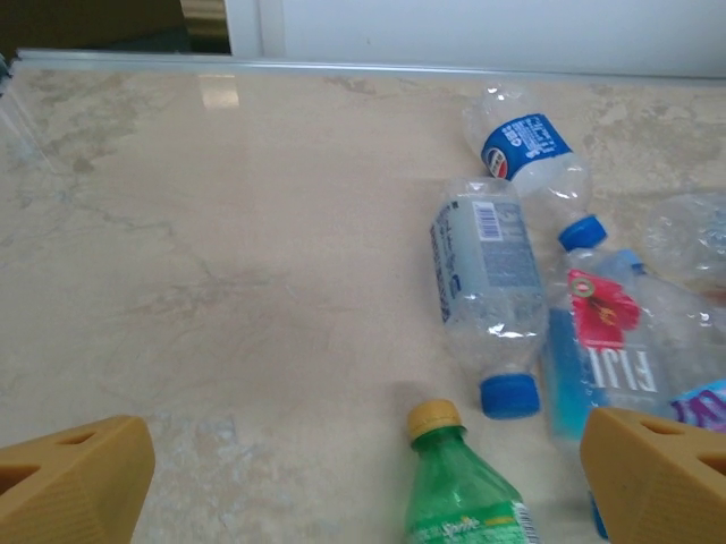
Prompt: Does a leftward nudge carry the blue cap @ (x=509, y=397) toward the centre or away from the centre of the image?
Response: toward the centre

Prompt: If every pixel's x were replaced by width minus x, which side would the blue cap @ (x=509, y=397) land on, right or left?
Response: left

